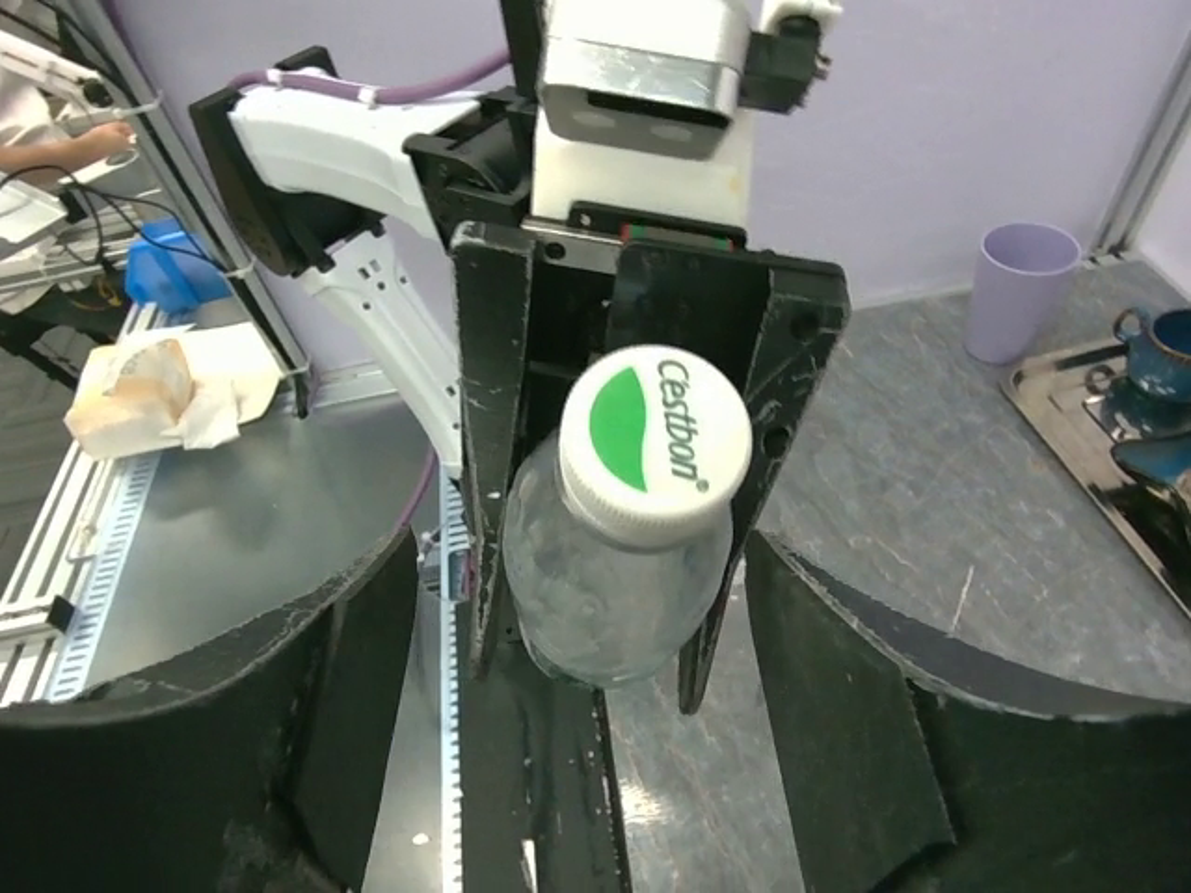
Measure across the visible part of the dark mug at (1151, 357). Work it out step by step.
Physical size ≈ 7.6 cm
Edges: (1151, 317), (1151, 395)
Size in pixels = 395 - 317 = 78 px
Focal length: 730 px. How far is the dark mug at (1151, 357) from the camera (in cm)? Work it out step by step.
Distance from the camera = focal length · physical size / size in pixels = 730 · 7.6 / 78 = 71.1 cm
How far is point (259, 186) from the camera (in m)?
0.450
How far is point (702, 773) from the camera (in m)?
0.548
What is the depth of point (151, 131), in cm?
63.7
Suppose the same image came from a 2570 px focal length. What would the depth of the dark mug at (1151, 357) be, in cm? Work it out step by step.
Distance from the camera = focal length · physical size / size in pixels = 2570 · 7.6 / 78 = 250.4 cm
